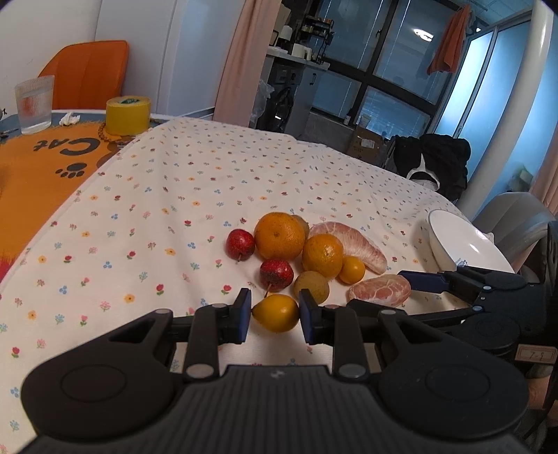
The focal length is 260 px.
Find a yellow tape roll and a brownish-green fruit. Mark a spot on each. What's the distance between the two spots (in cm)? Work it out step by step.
Yellow tape roll: pixel (126, 112), depth ≈ 32.0 cm
Brownish-green fruit: pixel (313, 281), depth ≈ 19.1 cm
Offset in the image plane ≈ 34.0 cm
Depth offset = 32.0 - 19.1 = 12.9 cm
Distance = √(offset in the image plane² + depth offset²) = √(34.0² + 12.9²) = 36.4 cm
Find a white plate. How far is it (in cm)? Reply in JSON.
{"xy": [456, 241], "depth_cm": 34.5}
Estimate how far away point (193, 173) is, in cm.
30.0
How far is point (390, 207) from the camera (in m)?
0.384
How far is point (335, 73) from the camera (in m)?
2.349
